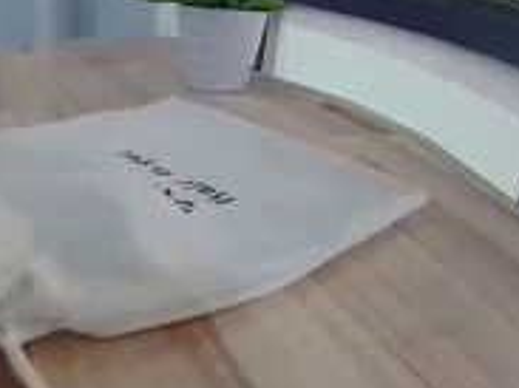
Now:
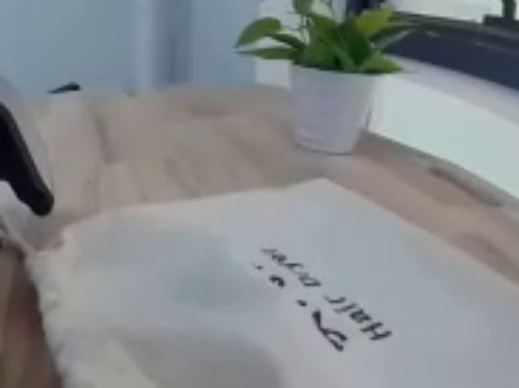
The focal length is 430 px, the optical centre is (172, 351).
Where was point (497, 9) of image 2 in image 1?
out of view
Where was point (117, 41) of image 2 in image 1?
[17, 2]
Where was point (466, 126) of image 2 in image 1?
[365, 70]
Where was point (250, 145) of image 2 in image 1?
[139, 88]
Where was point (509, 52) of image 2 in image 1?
out of view
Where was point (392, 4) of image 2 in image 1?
out of view
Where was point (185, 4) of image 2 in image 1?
out of view
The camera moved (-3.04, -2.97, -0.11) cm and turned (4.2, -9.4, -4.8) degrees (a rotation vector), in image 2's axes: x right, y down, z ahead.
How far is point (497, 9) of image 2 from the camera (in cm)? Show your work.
In image 1: out of view, so can't triangulate
Estimated depth ≈ 55.2 cm
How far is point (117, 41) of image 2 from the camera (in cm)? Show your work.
In image 1: (17, 2)
Lens distortion: too large to triangulate
Estimated depth ≈ 149.8 cm
